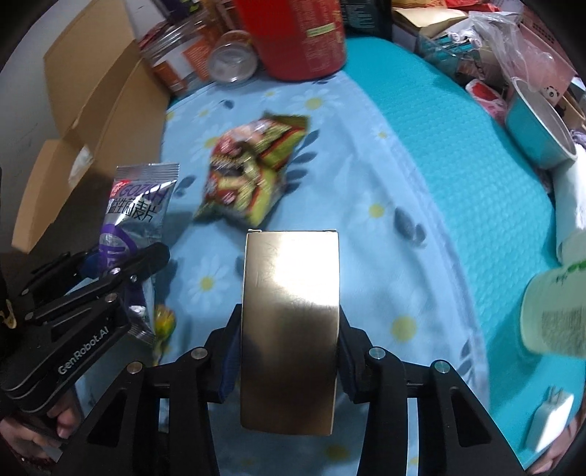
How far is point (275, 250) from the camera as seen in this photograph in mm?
94

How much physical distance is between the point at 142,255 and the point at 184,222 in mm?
62

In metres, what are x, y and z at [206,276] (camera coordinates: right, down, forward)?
(-0.060, 0.020, 0.156)

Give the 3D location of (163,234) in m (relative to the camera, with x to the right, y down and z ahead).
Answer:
(-0.111, -0.014, 0.178)

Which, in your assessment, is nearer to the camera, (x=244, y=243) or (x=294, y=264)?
(x=294, y=264)

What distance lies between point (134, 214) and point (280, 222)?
0.318 feet

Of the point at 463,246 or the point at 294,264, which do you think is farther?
the point at 463,246

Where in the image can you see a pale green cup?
[552, 311]

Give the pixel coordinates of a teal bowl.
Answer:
(538, 120)

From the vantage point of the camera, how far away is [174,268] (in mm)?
166

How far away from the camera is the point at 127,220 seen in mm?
113

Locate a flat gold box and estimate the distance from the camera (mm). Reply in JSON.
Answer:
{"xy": [291, 278], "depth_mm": 92}

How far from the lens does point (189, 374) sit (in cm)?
6.2

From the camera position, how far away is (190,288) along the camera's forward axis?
0.16m

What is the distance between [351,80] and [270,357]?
0.810ft

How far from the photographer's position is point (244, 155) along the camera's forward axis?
0.12m

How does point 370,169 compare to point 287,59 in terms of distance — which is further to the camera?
point 287,59

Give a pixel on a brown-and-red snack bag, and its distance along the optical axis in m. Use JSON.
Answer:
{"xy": [253, 175], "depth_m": 0.124}

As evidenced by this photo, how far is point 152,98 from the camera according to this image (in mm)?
202

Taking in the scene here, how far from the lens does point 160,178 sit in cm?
12.3

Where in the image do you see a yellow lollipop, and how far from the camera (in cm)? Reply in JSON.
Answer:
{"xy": [164, 318], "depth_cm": 14.3}

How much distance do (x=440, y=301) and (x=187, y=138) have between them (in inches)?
10.69
